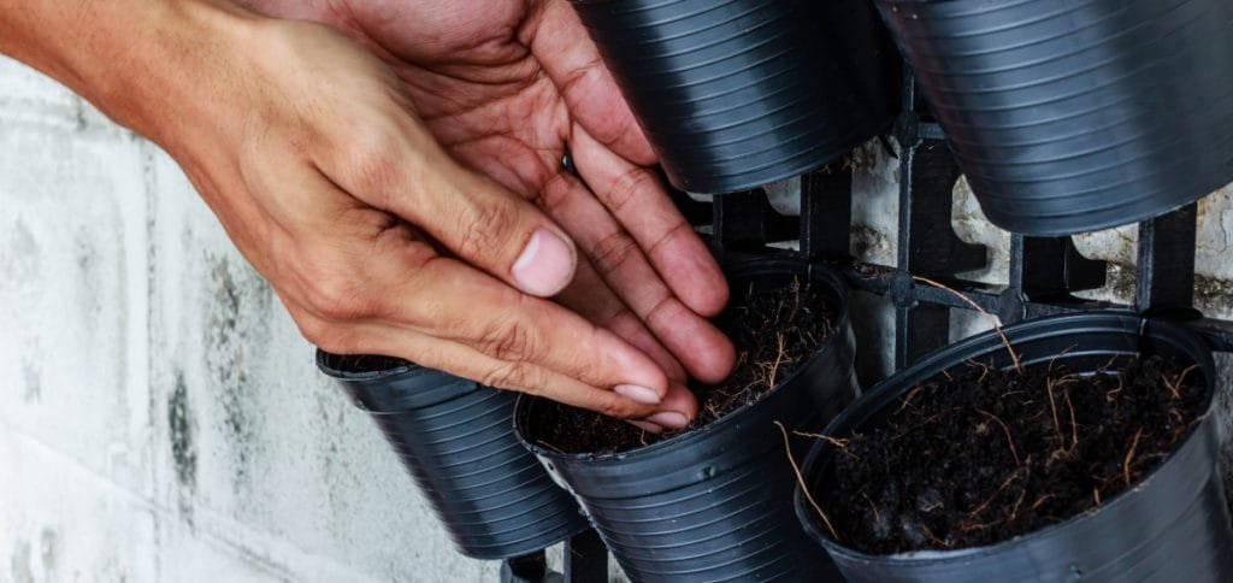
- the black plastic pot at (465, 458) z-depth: 669 millimeters
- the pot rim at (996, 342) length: 110 millimeters
